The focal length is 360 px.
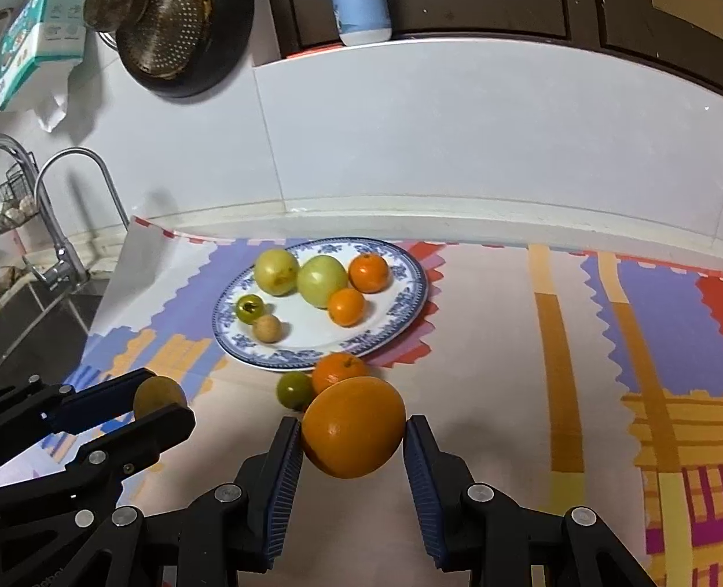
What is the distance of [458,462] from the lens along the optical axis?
0.09 meters

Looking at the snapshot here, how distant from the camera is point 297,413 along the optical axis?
248 millimetres

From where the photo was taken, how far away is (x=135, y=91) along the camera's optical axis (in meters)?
0.40

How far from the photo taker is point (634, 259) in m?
0.33

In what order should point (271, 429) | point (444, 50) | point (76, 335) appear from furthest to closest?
point (76, 335), point (444, 50), point (271, 429)

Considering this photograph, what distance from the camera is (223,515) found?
63 mm

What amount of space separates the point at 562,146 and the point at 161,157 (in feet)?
1.78

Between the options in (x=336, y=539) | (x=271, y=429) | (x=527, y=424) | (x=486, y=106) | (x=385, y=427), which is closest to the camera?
(x=385, y=427)

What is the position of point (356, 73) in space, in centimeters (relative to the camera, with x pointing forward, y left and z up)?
(33.6, 0.4, 24.1)

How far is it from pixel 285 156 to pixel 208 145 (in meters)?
0.12

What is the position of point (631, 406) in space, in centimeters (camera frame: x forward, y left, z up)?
(20.5, -20.8, -7.9)

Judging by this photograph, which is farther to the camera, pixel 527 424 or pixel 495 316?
pixel 495 316

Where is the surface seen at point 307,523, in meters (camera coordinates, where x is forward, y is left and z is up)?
(0.179, 0.032, -0.136)

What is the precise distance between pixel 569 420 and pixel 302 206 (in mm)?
392

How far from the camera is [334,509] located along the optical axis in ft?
0.61

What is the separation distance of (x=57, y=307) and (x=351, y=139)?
2.151 feet

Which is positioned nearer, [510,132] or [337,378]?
[337,378]

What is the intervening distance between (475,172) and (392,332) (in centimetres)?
21.2

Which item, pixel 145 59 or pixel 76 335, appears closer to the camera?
pixel 145 59

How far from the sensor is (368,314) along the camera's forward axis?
332 mm

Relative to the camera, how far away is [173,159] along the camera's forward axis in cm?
46.1

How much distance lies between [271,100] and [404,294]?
0.28m

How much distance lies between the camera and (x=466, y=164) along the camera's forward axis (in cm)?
36.7
